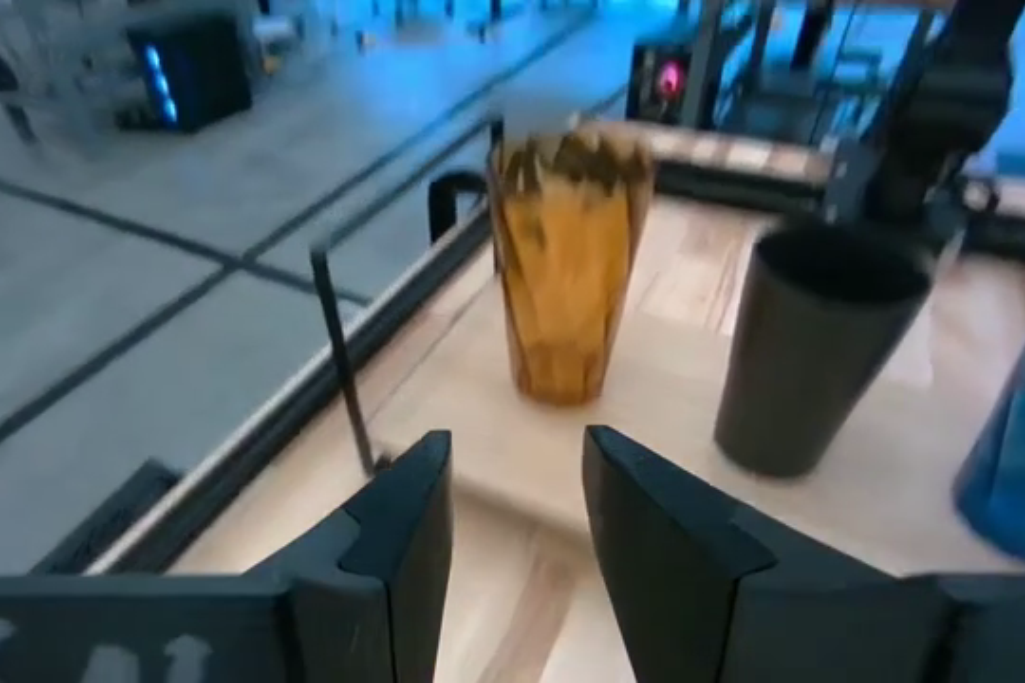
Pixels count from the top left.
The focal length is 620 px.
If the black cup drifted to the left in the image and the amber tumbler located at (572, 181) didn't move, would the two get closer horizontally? yes
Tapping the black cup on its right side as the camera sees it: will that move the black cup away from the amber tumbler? no
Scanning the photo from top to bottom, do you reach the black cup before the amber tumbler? no
